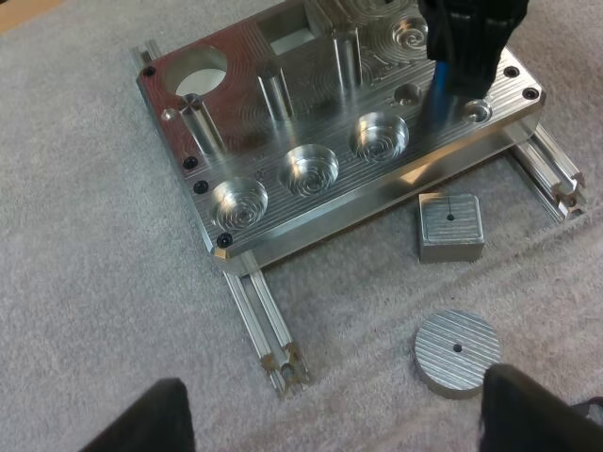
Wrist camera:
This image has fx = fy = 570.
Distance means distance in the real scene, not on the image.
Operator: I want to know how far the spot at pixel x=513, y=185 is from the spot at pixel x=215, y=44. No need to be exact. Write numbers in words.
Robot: twenty-five centimetres
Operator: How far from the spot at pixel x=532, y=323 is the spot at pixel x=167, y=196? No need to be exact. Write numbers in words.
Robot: twenty-eight centimetres
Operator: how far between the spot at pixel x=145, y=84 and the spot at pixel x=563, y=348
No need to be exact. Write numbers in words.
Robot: thirty-five centimetres
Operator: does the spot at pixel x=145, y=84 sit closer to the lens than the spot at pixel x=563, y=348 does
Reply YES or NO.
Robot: NO
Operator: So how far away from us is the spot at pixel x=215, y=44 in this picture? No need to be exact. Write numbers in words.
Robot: forty-four centimetres
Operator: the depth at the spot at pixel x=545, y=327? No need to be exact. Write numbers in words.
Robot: thirty-seven centimetres
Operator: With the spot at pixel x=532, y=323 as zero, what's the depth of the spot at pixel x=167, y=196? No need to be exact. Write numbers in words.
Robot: eight centimetres
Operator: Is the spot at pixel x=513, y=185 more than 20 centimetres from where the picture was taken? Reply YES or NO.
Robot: YES
